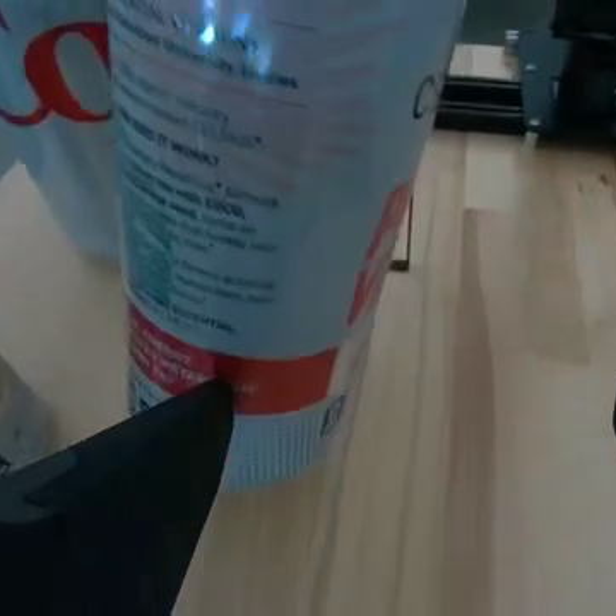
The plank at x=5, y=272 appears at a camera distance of 9.1 in.
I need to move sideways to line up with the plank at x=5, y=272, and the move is 6.7 in to the left.
